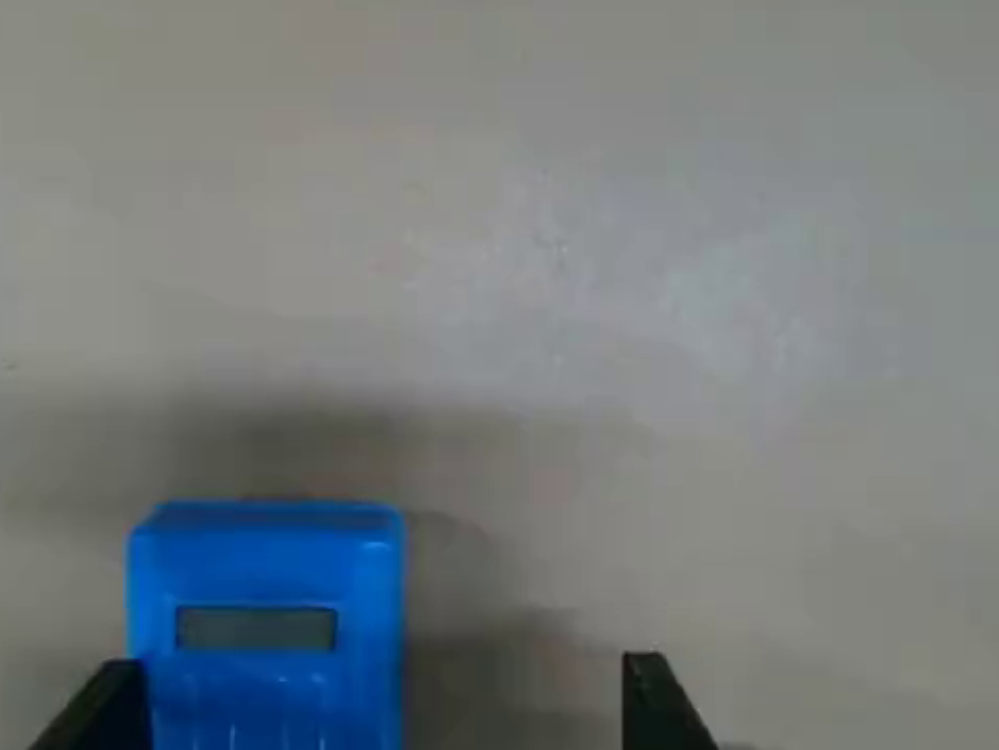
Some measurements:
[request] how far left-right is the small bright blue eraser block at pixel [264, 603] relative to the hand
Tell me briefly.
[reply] Looks like 0.024 m left.
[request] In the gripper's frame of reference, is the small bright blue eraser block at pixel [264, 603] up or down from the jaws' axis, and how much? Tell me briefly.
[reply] 0.013 m up.
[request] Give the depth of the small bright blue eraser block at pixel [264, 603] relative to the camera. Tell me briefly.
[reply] The depth is 0.152 m.
